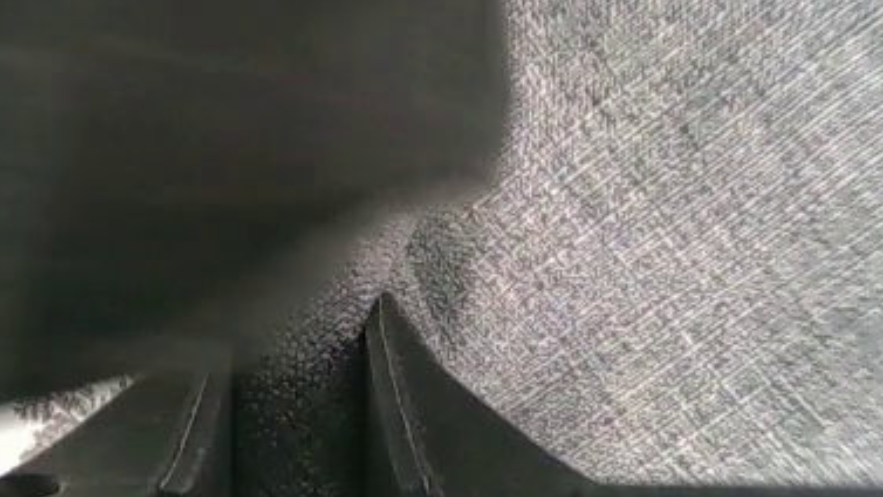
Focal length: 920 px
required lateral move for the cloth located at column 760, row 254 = right
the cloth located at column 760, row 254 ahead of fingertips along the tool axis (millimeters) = 6
